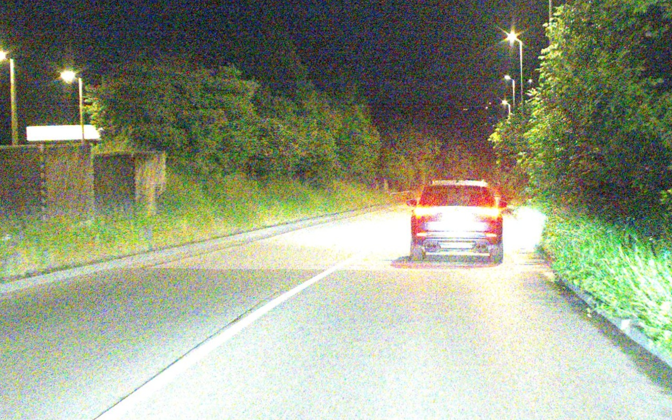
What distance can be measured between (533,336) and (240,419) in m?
6.85

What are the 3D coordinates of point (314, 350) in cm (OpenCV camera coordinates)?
(-20, 127, 1641)

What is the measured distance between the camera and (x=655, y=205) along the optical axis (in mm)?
20587

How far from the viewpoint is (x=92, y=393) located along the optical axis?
42.5ft

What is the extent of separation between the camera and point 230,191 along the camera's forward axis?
5049cm

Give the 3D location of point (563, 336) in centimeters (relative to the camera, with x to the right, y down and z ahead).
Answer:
(227, 125, 1791)

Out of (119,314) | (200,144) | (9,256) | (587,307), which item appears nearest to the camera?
(119,314)

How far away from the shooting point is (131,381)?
13736 mm

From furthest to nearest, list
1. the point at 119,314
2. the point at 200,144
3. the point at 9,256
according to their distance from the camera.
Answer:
the point at 200,144
the point at 9,256
the point at 119,314

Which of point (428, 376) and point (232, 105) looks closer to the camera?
point (428, 376)

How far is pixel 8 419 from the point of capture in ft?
38.3

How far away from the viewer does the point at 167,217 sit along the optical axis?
39.0 meters

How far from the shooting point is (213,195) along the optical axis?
150 ft

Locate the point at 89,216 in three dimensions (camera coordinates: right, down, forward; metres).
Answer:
(-4.57, 0.11, 33.55)

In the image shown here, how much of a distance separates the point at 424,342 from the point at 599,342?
5.58 ft

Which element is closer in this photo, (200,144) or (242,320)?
(242,320)

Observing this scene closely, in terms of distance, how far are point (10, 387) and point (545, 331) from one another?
6.91 m

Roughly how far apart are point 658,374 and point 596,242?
31.4 ft

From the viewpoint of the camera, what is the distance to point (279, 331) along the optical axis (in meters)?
18.4

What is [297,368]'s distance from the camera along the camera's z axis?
1474 centimetres

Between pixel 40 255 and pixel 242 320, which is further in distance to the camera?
pixel 40 255

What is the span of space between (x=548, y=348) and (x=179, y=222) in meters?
23.4

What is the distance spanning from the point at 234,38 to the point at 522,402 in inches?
2422
